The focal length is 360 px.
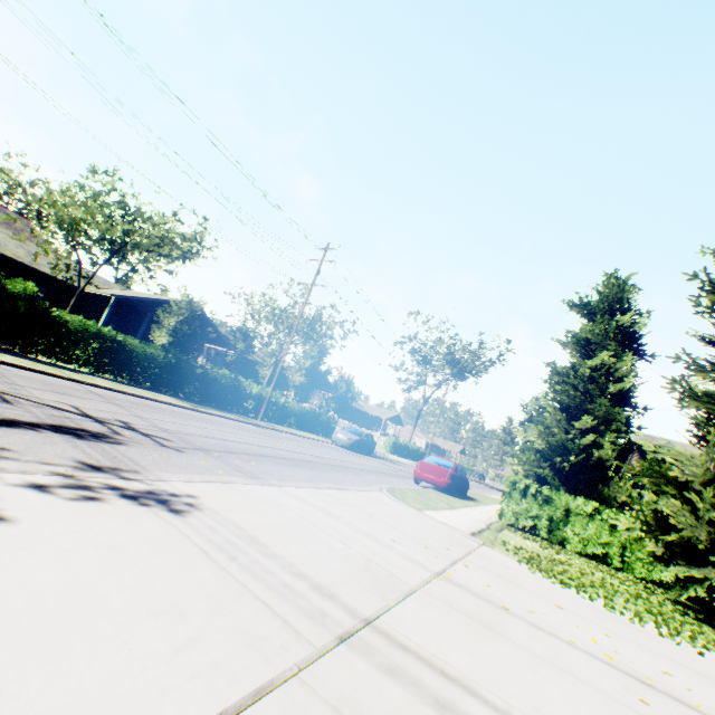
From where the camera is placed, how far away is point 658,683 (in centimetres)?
397

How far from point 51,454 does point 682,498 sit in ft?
43.8

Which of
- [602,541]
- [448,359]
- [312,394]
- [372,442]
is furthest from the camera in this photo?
[312,394]

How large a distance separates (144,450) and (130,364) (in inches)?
480

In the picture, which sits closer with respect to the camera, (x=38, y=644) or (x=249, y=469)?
(x=38, y=644)

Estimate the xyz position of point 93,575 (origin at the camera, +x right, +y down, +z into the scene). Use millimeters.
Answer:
(-1751, 1447, 2369)

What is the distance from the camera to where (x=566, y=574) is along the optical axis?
779 centimetres

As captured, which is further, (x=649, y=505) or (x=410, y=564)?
(x=649, y=505)

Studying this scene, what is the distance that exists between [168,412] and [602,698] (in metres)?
12.2

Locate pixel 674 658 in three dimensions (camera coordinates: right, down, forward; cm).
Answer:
(441, 419, 498)

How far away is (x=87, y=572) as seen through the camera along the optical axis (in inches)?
93.7

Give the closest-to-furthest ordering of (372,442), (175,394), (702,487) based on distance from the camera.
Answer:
1. (702,487)
2. (175,394)
3. (372,442)

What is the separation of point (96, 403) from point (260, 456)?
425 cm

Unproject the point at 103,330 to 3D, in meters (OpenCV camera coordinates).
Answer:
(-10.73, -1.16, 15.09)

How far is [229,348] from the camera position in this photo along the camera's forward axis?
32281 mm

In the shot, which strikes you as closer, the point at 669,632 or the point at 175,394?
the point at 669,632

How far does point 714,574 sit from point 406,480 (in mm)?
10948

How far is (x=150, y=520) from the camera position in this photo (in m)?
3.43

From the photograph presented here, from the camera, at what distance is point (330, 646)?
2.57 m

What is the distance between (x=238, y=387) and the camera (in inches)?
857

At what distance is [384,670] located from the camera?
2.54m

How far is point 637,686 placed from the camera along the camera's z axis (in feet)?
12.1

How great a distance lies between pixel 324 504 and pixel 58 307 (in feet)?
94.2
